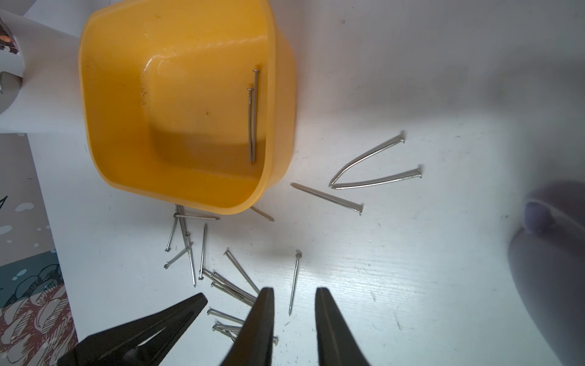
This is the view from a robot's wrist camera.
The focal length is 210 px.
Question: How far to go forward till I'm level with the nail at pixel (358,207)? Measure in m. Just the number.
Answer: 0.099

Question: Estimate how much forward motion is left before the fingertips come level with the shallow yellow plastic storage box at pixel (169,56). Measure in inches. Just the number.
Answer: 8.8

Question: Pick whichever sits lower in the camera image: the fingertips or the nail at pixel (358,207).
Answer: the fingertips

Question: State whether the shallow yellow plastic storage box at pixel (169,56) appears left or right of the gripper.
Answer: left

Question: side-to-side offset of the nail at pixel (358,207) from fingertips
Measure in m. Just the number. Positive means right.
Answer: +0.060

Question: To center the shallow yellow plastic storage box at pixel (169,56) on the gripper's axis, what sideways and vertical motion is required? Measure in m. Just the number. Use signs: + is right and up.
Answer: (-0.154, +0.103)

